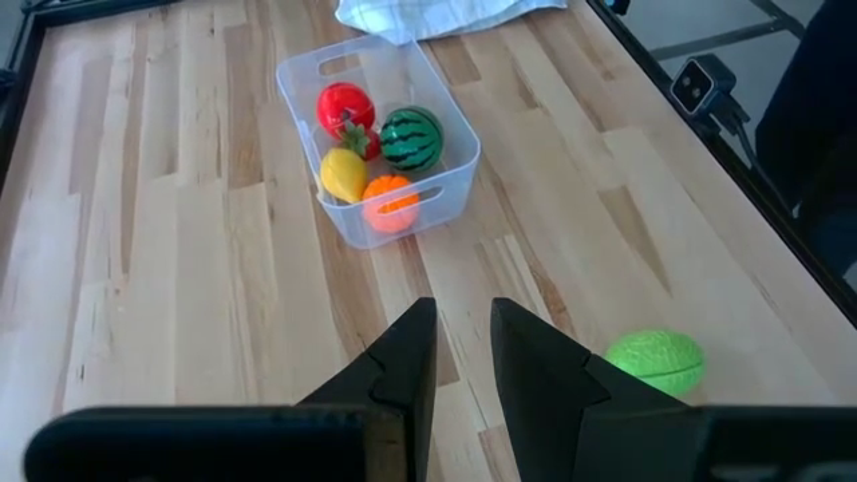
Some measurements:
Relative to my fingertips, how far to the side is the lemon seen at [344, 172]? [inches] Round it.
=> 4in to the left
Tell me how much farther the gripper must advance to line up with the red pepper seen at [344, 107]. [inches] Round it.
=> ~14in
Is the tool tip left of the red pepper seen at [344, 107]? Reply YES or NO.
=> NO
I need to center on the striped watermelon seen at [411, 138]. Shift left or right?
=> Left
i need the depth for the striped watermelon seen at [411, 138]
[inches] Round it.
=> ~16in
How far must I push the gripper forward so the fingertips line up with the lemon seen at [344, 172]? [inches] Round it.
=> ~12in
